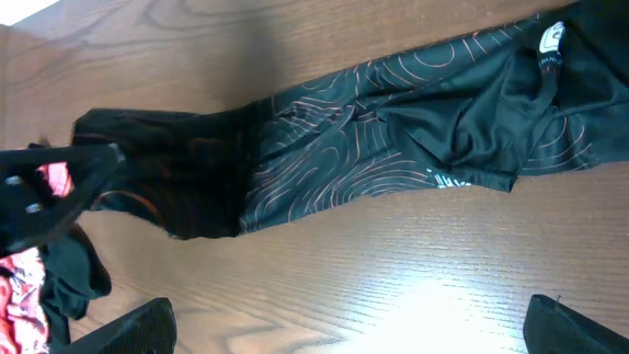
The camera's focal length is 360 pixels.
- Up/down (gripper camera) from the tool axis to the dark jersey: up
- fingertips → the white logo seen at x=551, y=37 (centimetres): 27
- the dark jersey camera depth (centimetres): 26
- the dark jersey lateral displacement relative to the gripper (centimetres; use signs: + is right): +16
